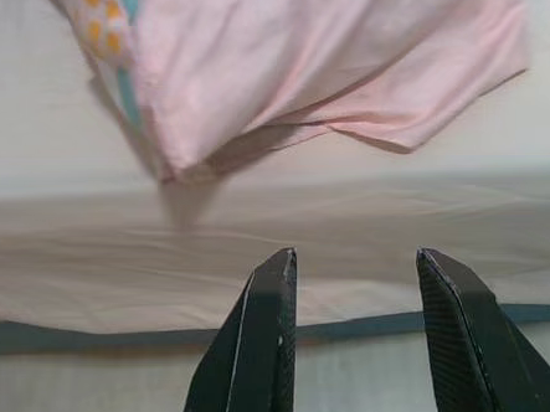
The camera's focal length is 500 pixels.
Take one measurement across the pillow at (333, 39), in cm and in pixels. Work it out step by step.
Physical size ≈ 37.8 cm
Edge pixels: (81, 39), (524, 39)
Size in pixels = 524 − 81 = 443 px
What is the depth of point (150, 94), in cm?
32.2
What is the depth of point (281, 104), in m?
0.358
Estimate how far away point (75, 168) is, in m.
0.415
